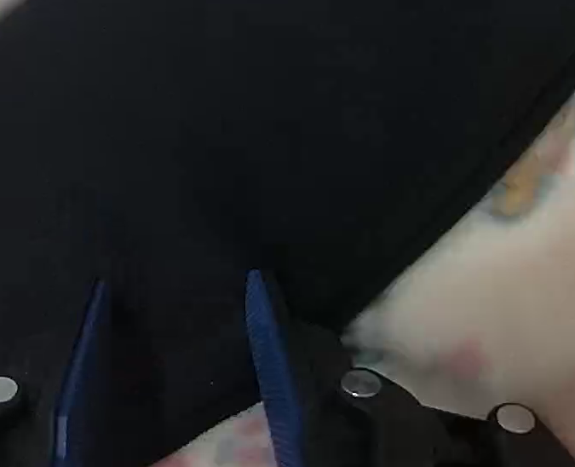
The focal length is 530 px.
The front-to-back separation from the pants seen at column 307, row 29 back to pixel column 124, row 2 is 3.0 centimeters.
Ranking pixel column 57, row 79 and pixel column 445, row 8 by depth, the farther comes out as pixel column 57, row 79.
Looking at pixel column 505, row 219 and pixel column 185, row 195, the one further back is pixel column 185, row 195.
The Euclidean distance from pixel column 185, row 195 to the pants seen at column 307, row 29 measures 5.1 centimeters.
The Euclidean distance from pixel column 238, row 387 to pixel column 445, row 8 measures 9.4 centimeters.
Looking through the camera, pixel column 566, row 377 is about 8.2 centimeters away.
Pixel column 505, row 219 lies at a distance from pixel column 57, row 79 of about 14.1 centimeters.
Pixel column 238, row 387 sits 10.9 centimeters from the camera.
